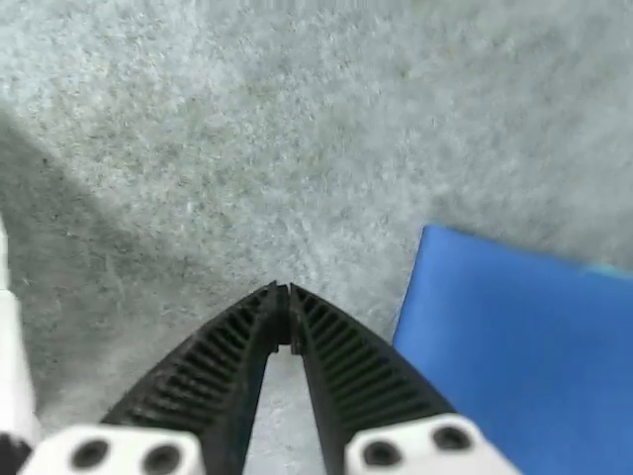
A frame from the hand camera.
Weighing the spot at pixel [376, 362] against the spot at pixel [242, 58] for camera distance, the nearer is the spot at pixel [376, 362].
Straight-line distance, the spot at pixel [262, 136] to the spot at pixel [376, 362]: 16.1 centimeters.
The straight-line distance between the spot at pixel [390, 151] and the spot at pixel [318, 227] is 5.4 centimeters.
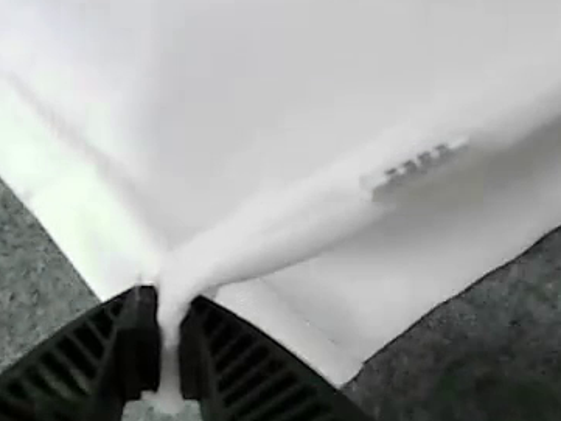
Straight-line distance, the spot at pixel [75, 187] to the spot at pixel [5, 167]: 1.7 centimeters.
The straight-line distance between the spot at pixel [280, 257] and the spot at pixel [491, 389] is 5.7 centimeters.
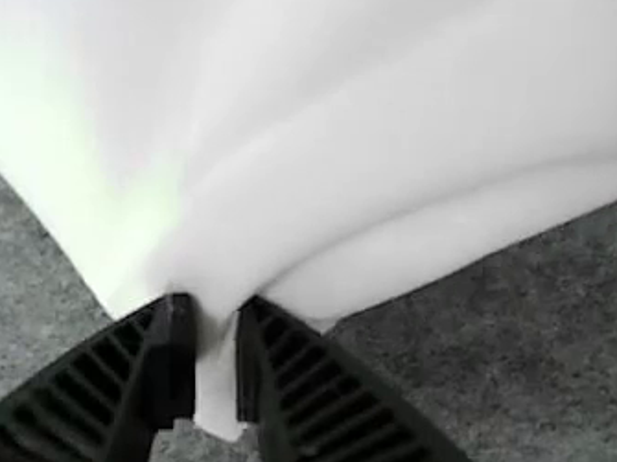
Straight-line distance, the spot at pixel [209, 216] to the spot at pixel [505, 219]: 4.9 centimeters.
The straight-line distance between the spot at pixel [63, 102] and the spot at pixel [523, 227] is 7.9 centimeters.
